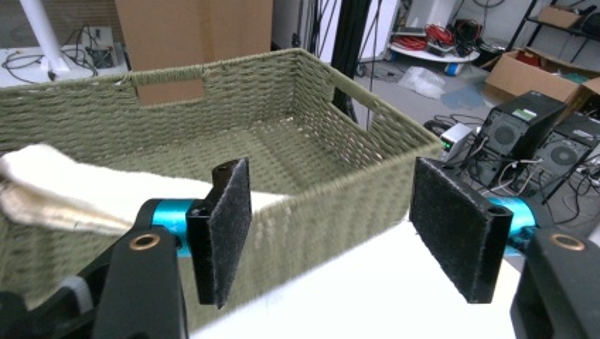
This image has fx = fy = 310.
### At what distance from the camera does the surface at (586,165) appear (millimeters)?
Approximately 1590 mm

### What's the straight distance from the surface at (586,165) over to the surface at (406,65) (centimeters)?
Approximately 143.7 cm

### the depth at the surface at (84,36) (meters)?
Approximately 1.875 m

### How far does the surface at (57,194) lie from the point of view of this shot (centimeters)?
Approximately 30.0 cm

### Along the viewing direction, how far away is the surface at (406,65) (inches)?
Approximately 101.6 in

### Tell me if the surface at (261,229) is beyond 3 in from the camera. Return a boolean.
True

